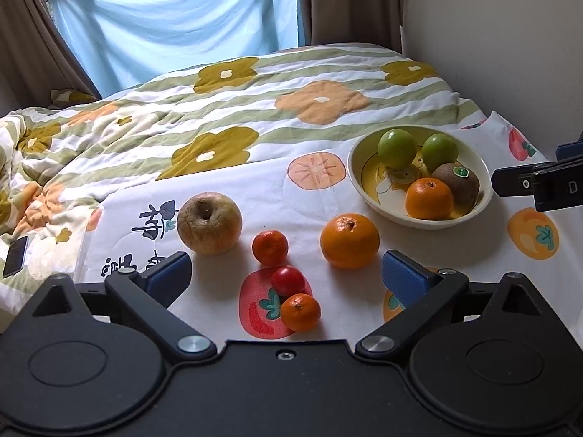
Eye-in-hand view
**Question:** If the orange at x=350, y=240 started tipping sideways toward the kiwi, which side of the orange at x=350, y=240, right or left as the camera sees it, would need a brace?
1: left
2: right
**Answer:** 2: right

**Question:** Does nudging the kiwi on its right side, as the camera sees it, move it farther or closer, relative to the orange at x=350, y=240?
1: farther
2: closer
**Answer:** 2: closer

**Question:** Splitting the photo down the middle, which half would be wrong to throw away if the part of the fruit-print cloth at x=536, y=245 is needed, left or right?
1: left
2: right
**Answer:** 2: right

